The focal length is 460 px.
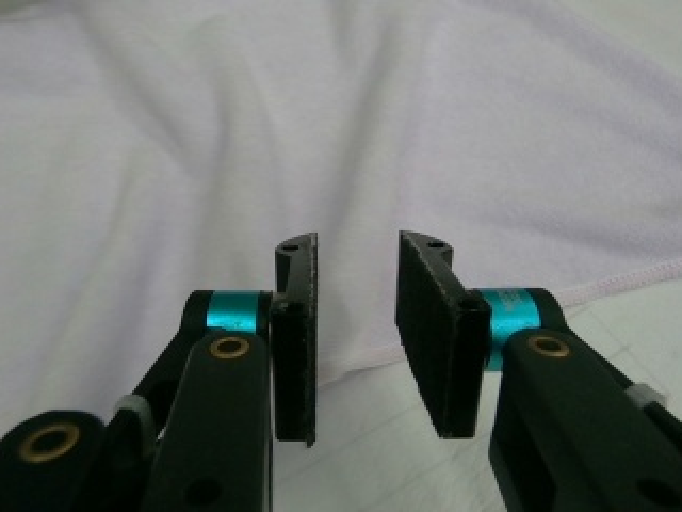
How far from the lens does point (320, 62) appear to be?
0.275 meters

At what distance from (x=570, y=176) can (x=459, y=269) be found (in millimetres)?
84

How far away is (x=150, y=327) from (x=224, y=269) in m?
0.037

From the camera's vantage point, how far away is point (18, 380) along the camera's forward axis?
0.514ft

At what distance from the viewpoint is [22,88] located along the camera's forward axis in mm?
250

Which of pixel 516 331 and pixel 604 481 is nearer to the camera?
pixel 604 481

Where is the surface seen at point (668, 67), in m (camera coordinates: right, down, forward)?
(0.194, -0.113, 0.287)

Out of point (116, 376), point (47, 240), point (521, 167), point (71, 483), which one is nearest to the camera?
point (71, 483)

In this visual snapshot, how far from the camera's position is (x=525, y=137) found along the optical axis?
0.801ft

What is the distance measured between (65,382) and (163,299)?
44mm

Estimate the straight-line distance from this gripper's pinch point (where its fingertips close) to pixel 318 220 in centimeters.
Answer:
9.6

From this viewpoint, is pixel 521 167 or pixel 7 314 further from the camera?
pixel 521 167

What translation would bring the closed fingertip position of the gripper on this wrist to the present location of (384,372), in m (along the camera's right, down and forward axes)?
(0.014, 0.035, 0.054)

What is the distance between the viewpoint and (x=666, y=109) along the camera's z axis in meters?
0.263

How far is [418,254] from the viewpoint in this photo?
97 millimetres

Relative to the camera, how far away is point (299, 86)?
26.1 cm

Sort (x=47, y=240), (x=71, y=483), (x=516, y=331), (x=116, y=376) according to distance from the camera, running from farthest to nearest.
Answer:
1. (x=47, y=240)
2. (x=116, y=376)
3. (x=516, y=331)
4. (x=71, y=483)

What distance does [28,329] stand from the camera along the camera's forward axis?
167 mm

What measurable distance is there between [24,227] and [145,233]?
55 mm

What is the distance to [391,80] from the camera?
268mm

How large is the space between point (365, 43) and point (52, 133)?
0.616ft

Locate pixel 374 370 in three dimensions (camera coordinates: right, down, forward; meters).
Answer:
(0.012, 0.041, 0.167)

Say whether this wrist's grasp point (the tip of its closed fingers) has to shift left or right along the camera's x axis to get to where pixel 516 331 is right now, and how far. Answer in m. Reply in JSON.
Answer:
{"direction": "right", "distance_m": 0.026}

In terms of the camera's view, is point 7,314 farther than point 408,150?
No

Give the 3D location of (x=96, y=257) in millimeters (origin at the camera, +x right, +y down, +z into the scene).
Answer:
(-102, 0, 187)

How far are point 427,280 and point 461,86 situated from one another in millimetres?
210

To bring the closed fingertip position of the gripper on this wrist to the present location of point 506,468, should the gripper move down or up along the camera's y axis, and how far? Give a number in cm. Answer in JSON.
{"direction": "down", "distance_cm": 2.5}
